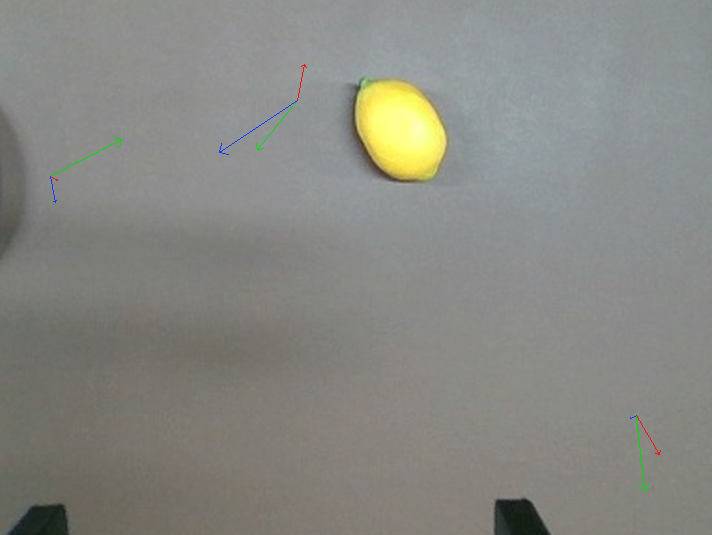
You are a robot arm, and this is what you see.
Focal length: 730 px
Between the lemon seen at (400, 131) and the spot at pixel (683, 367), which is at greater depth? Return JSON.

{"answer": "spot at pixel (683, 367)"}

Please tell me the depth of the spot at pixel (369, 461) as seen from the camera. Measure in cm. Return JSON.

{"answer_cm": 63.4}

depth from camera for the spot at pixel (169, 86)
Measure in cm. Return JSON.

{"answer_cm": 58.7}

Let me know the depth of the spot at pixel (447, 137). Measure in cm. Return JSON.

{"answer_cm": 59.8}

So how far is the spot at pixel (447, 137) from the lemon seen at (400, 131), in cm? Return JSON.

{"answer_cm": 7.2}

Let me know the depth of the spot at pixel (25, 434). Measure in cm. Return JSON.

{"answer_cm": 62.4}

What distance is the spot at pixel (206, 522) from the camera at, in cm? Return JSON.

{"answer_cm": 63.8}

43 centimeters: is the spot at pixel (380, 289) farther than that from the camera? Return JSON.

{"answer": true}

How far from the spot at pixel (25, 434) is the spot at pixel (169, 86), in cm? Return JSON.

{"answer_cm": 32.6}

